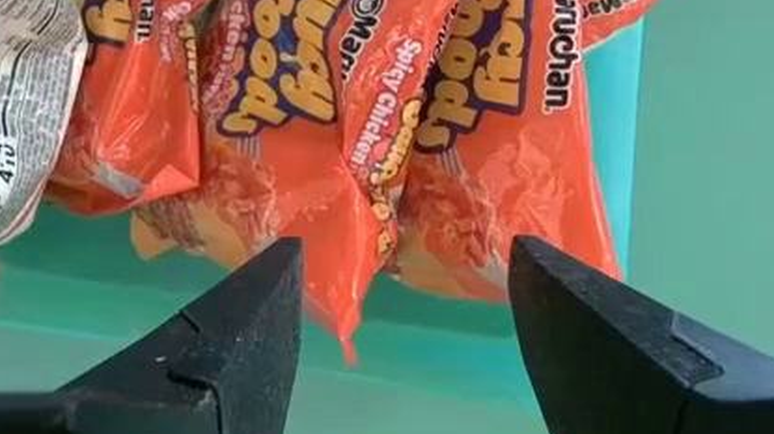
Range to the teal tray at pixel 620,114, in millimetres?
Estimated at 182 mm.
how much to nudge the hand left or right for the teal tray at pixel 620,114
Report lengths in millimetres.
Maybe 64 mm to the right.
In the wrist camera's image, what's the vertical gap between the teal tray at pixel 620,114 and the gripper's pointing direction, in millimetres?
Approximately 8 mm up.
